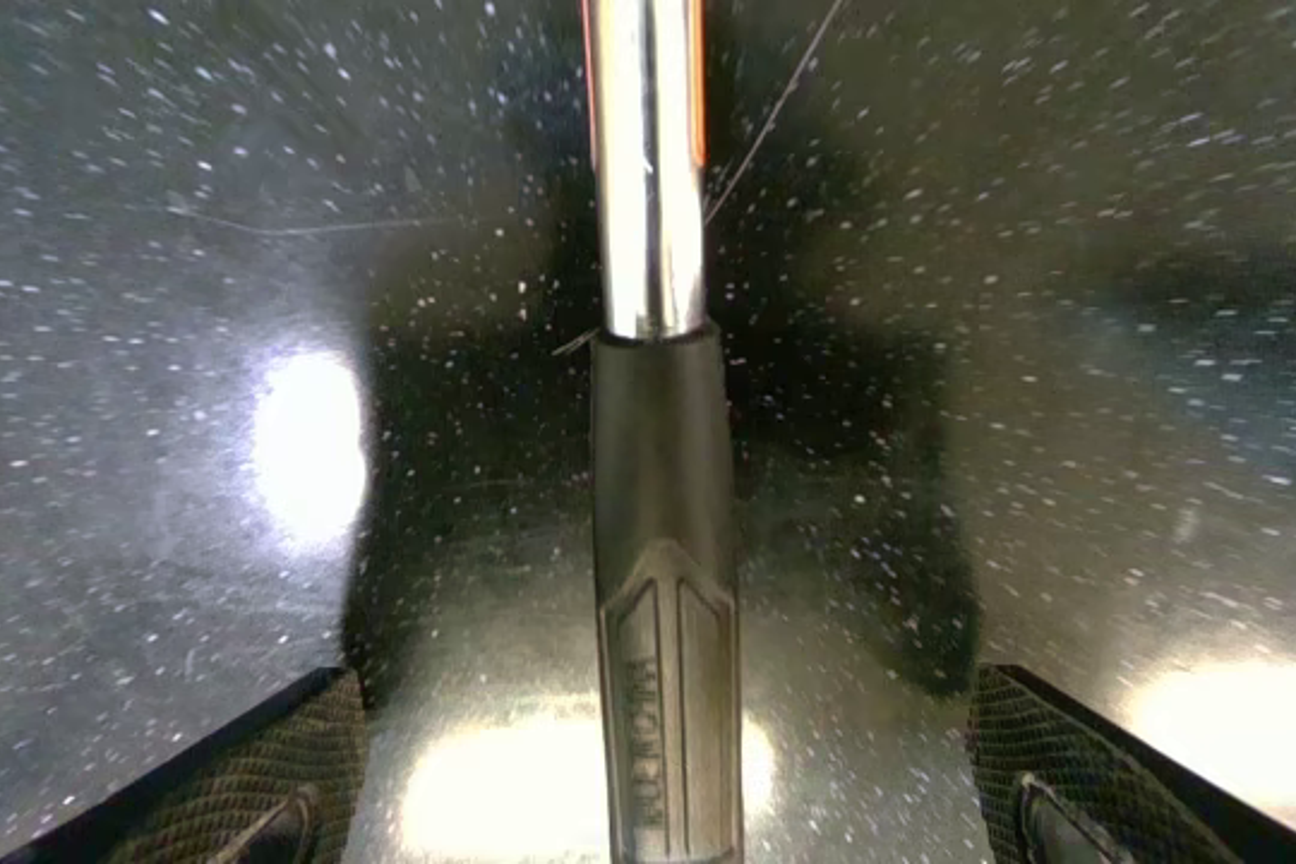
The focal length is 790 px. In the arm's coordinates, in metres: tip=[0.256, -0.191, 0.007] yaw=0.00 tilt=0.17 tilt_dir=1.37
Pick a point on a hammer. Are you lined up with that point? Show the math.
Hammer: at (661, 481)
Going straight down, the gripper lands at: (670, 680)
Offset right in the image ~ -0.001 m
Offset up in the image ~ 0.033 m
Image right, in the arm's axes = (cos(yaw), sin(yaw)) = (cos(0.00), sin(0.00)) = (1.000, 0.000)
Image up, in the arm's axes = (-sin(yaw), cos(yaw)) = (0.000, 1.000)
Move = offset right * image right + offset up * image up = -0.001 * (1.000, 0.000) + 0.033 * (0.000, 1.000) = (-0.001, 0.033) m
Goal = tip + move = (0.256, -0.191) + (-0.001, 0.033) = (0.255, -0.158) m
Distance to move = sqrt((-0.001)**2 + 0.033**2) = 0.033 m
Lined up (within 0.02 m)? 0.033 >= 0.02, so no
